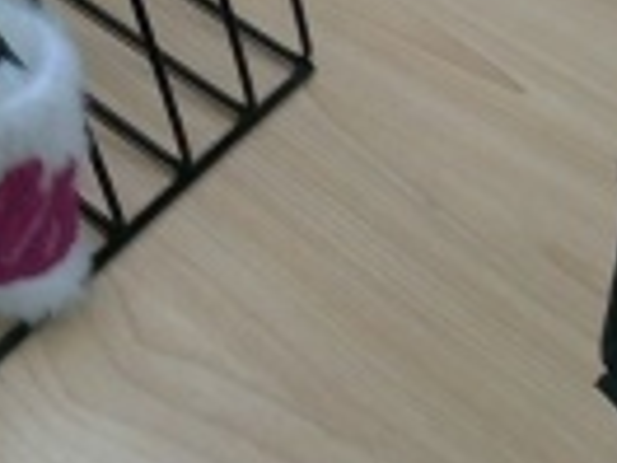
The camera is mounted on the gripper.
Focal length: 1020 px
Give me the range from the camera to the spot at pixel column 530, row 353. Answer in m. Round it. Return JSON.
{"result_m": 0.30}
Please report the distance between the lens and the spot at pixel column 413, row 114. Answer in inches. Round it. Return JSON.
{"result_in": 14}
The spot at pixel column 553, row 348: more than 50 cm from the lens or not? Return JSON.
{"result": false}
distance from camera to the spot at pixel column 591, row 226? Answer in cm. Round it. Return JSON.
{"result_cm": 33}
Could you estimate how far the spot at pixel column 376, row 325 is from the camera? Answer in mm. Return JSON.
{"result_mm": 299}
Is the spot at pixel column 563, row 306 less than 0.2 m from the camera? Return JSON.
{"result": false}
